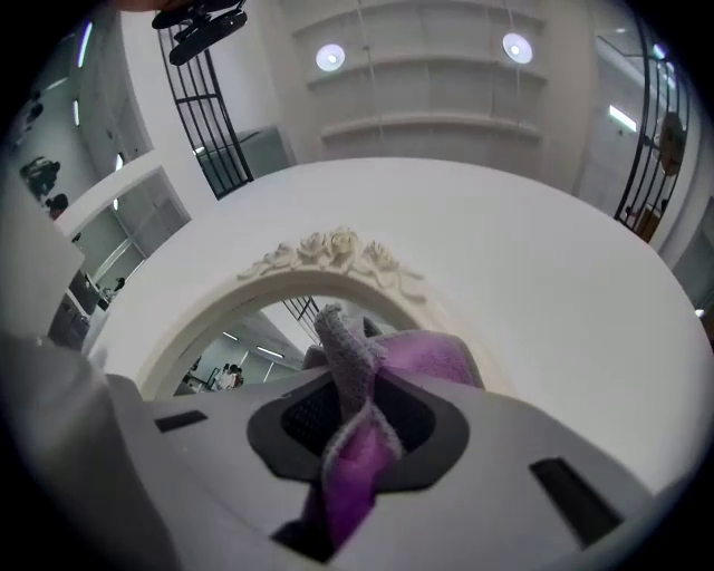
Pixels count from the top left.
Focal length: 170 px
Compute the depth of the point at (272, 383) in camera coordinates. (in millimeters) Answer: 72 millimeters
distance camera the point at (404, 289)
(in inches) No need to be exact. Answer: 7 inches
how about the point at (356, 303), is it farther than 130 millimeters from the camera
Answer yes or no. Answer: yes
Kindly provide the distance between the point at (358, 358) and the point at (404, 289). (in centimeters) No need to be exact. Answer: 12 centimeters
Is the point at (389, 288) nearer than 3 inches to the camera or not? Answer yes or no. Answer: no
